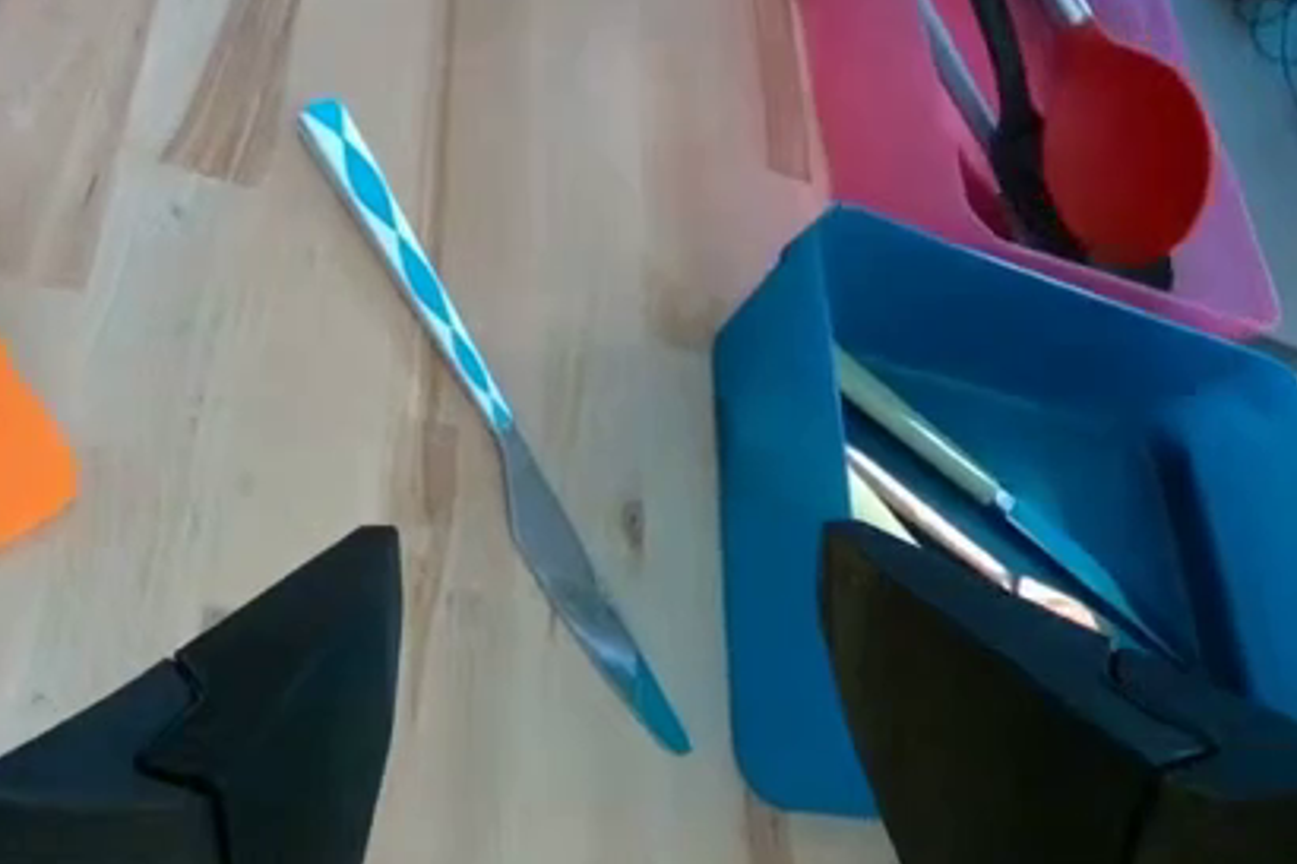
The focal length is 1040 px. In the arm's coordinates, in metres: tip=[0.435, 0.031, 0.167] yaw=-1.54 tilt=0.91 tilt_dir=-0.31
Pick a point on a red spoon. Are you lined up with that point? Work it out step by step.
Red spoon: at (1111, 144)
Spot straight below the gripper: (299, 781)
Gap right in the picture ≈ 0.326 m
Gap up in the picture ≈ 0.280 m
Picture right, in the arm's axes = (cos(yaw), sin(yaw)) = (cos(-1.54), sin(-1.54)) = (0.031, -1.000)
Picture up, in the arm's axes = (-sin(yaw), cos(yaw)) = (1.000, 0.031)
Move = gap right * picture right + gap up * picture up = 0.326 * (0.031, -1.000) + 0.280 * (1.000, 0.031) = (0.290, -0.317) m
Goal = tip + move = (0.435, 0.031) + (0.290, -0.317) = (0.725, -0.286) m
Distance to move = sqrt(0.290^2 + (-0.317)^2) = 0.430 m
Lined up (within 0.02 m)? 0.430 >= 0.02, so no
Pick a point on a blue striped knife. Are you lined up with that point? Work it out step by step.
Blue striped knife: at (431, 299)
Spot straight below the gripper: (299, 781)
Gap right in the picture ≈ 0.025 m
Gap up in the picture ≈ 0.142 m
Picture right, in the arm's axes = (cos(yaw), sin(yaw)) = (cos(-1.54), sin(-1.54)) = (0.031, -1.000)
Picture up, in the arm's axes = (-sin(yaw), cos(yaw)) = (1.000, 0.031)
Move = gap right * picture right + gap up * picture up = 0.025 * (0.031, -1.000) + 0.142 * (1.000, 0.031) = (0.143, -0.021) m
Goal = tip + move = (0.435, 0.031) + (0.143, -0.021) = (0.578, 0.010) m
Distance to move = sqrt(0.143^2 + (-0.021)^2) = 0.145 m
Lined up (within 0.02 m)? 0.145 >= 0.02, so no
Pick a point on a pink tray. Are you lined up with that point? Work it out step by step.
Pink tray: at (887, 14)
Spot straight below the gripper: (299, 781)
Gap right in the picture ≈ 0.202 m
Gap up in the picture ≈ 0.304 m
Picture right, in the arm's axes = (cos(yaw), sin(yaw)) = (cos(-1.54), sin(-1.54)) = (0.031, -1.000)
Picture up, in the arm's axes = (-sin(yaw), cos(yaw)) = (1.000, 0.031)
Move = gap right * picture right + gap up * picture up = 0.202 * (0.031, -1.000) + 0.304 * (1.000, 0.031) = (0.310, -0.193) m
Goal = tip + move = (0.435, 0.031) + (0.310, -0.193) = (0.745, -0.162) m
Distance to move = sqrt(0.310^2 + (-0.193)^2) = 0.365 m
Lined up (within 0.02 m)? 0.365 >= 0.02, so no
